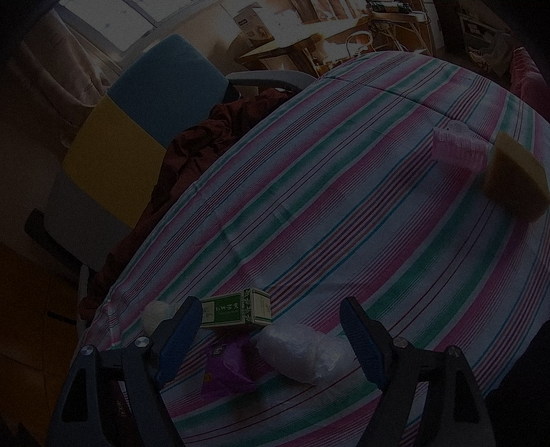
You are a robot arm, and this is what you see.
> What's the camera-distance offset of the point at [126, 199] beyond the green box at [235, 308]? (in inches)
23
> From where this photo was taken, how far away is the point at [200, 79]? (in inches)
24
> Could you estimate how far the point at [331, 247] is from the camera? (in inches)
7
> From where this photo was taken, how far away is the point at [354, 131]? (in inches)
9
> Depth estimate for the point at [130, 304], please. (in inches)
12
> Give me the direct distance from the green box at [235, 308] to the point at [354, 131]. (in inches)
10
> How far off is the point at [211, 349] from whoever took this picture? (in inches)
7
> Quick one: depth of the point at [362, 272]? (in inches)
6
